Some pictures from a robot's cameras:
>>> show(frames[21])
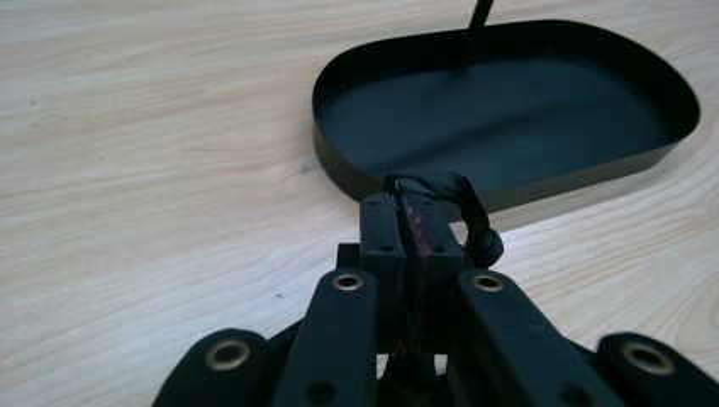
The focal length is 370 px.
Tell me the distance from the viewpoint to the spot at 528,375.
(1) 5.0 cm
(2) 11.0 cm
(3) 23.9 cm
1
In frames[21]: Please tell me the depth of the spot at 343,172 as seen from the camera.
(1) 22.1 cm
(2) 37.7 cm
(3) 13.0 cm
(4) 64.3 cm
1
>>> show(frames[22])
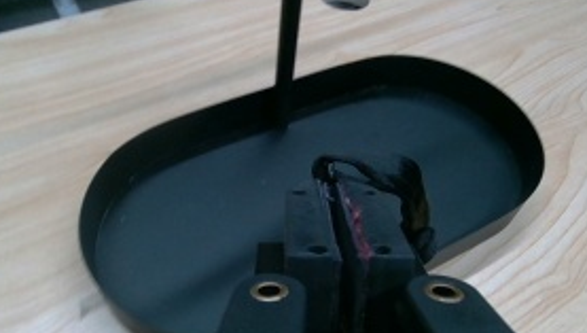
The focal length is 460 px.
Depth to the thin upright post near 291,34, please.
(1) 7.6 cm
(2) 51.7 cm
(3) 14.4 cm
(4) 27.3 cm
4
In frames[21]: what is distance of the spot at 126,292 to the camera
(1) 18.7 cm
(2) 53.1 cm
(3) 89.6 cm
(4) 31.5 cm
1
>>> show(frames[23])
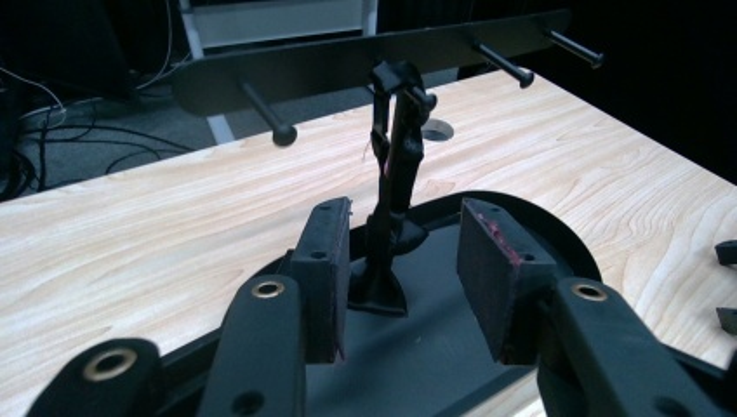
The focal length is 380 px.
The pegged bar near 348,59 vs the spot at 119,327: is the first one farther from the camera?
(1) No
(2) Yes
1
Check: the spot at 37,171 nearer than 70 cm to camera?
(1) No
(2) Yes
1
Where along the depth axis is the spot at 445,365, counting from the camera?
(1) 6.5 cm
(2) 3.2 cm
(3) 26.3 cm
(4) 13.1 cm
3
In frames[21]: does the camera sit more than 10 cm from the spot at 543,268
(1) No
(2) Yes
2
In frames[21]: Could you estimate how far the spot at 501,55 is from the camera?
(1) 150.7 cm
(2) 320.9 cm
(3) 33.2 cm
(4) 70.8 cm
3
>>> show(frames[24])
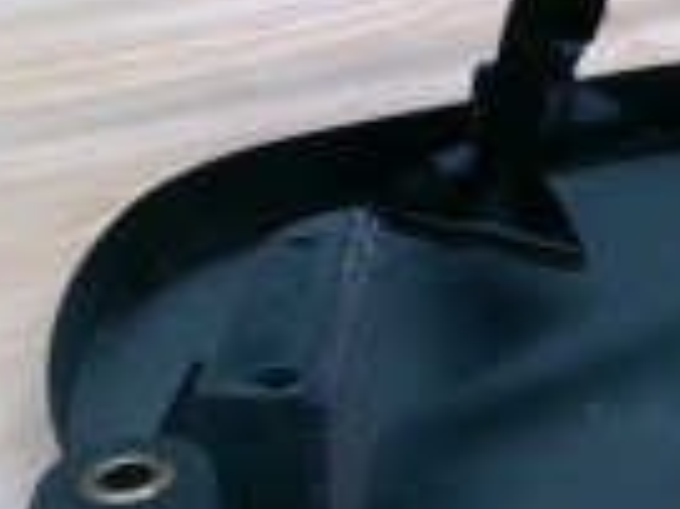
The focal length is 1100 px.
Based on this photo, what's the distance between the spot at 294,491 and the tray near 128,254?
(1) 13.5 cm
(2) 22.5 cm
2
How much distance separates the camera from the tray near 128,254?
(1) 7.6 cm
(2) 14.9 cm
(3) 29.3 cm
3
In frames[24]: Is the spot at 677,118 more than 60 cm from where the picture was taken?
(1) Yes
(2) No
2
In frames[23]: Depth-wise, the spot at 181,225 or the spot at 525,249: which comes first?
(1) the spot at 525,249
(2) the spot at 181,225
1
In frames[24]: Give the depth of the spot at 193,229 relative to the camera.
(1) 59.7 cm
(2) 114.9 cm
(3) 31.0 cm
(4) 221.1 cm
3
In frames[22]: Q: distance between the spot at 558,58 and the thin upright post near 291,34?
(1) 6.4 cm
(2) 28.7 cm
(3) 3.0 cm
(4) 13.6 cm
2
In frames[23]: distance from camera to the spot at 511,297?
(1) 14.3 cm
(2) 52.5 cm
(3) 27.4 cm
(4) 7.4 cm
4
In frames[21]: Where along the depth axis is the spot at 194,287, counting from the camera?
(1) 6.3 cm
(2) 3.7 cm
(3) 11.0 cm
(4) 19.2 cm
4
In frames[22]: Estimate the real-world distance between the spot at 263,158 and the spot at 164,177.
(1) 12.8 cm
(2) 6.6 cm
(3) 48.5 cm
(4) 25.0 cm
2
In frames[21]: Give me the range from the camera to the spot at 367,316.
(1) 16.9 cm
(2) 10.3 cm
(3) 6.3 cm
3
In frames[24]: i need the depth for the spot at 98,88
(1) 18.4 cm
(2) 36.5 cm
2
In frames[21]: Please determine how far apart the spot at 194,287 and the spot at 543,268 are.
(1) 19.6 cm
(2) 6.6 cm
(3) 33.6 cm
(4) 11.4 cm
1
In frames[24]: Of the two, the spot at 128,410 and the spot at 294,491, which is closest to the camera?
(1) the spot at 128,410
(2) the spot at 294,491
2
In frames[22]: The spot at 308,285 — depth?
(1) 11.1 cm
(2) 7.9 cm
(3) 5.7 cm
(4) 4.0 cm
2
